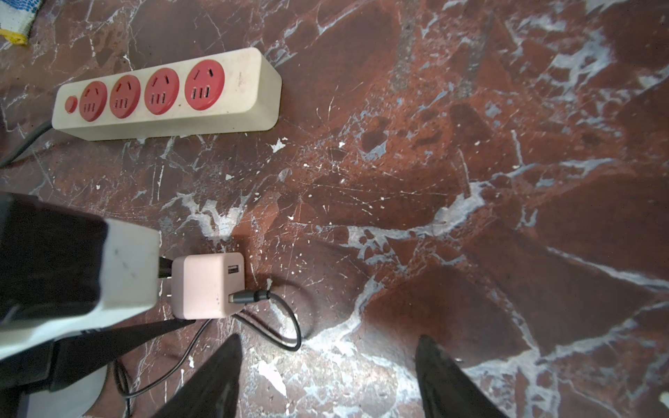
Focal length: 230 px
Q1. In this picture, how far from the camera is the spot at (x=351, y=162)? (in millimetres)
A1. 165

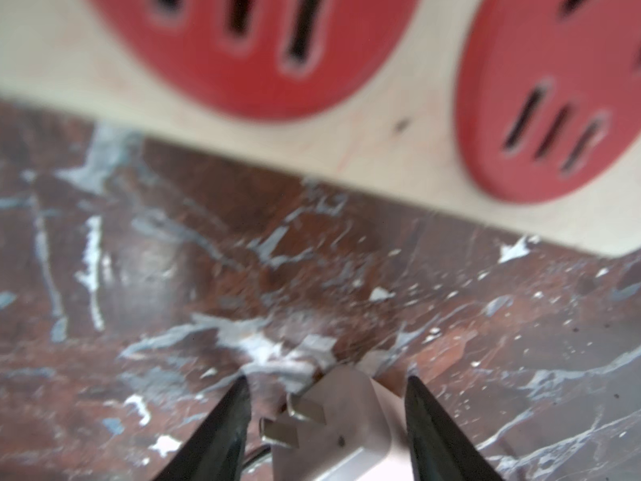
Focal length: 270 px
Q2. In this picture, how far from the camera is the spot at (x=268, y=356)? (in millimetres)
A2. 91

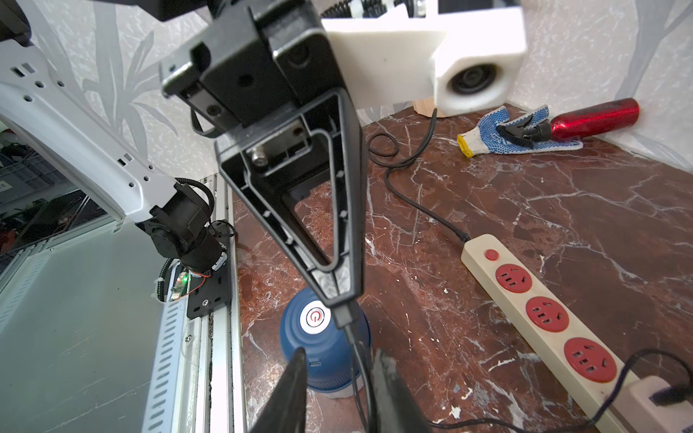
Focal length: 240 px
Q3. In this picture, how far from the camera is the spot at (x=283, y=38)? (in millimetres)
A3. 81

